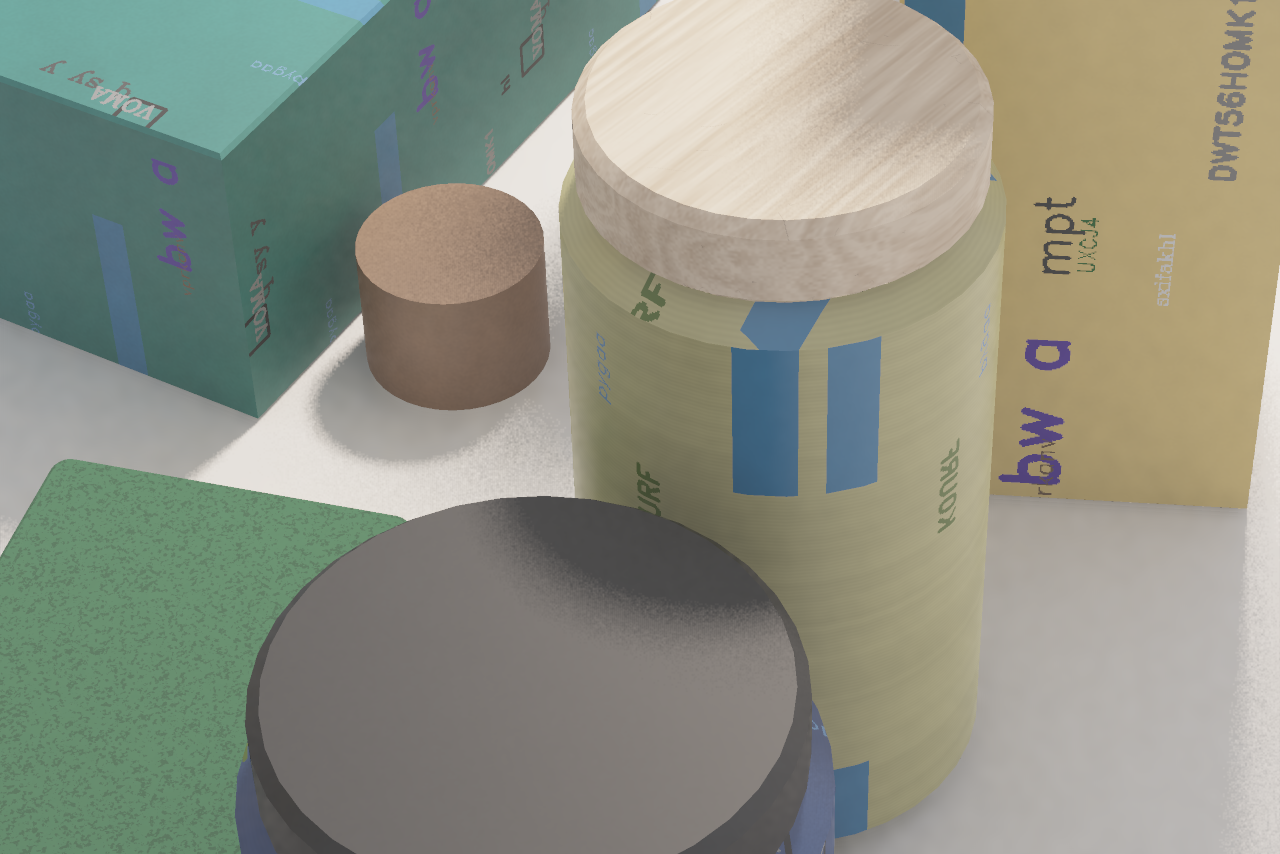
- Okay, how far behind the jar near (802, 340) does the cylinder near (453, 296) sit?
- 5.7 inches
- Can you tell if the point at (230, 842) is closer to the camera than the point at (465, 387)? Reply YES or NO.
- YES
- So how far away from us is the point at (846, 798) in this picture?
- 21.2 inches
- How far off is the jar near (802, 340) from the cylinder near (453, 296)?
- 6.1 inches
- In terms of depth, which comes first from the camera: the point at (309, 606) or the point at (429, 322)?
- the point at (309, 606)
